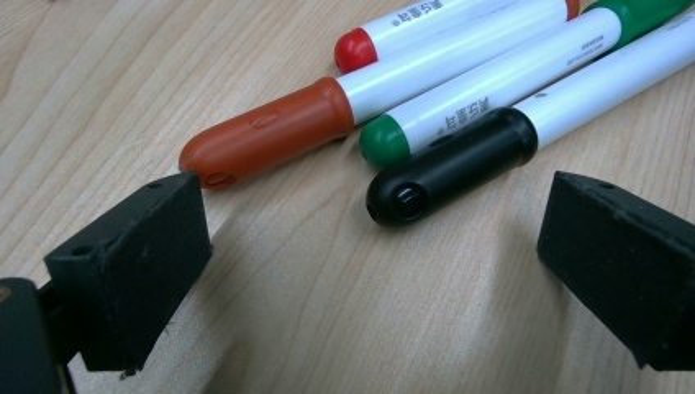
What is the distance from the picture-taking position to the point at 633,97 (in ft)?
0.381

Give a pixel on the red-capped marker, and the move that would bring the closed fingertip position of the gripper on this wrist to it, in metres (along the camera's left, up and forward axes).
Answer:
(361,46), offset (0.006, 0.051, -0.007)

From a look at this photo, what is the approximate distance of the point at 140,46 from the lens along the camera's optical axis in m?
0.124

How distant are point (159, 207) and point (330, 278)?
4.6 cm

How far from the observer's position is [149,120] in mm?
112

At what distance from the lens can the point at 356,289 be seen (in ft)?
0.301

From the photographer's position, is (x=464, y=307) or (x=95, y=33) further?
(x=95, y=33)

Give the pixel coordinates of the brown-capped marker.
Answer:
(271, 135)

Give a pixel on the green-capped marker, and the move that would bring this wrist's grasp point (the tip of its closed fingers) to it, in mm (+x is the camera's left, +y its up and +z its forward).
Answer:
(494, 102), offset (-31, 33, -13)

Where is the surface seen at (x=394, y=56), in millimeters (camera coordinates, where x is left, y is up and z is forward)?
(-14, 41, 104)

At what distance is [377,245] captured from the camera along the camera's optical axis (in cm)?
9.6

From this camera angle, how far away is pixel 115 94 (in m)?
0.115

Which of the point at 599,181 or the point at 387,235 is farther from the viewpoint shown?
the point at 387,235

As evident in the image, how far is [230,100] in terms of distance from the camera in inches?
4.52

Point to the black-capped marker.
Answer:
(454, 164)

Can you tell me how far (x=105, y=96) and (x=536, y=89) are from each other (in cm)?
13.6

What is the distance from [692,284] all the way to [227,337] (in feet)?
0.294

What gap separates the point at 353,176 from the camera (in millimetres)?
104

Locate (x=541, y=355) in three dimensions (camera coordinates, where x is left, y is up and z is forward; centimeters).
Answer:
(-4.8, -3.9, 8.6)

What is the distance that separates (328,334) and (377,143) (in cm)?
5.0

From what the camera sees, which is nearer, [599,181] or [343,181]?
[599,181]
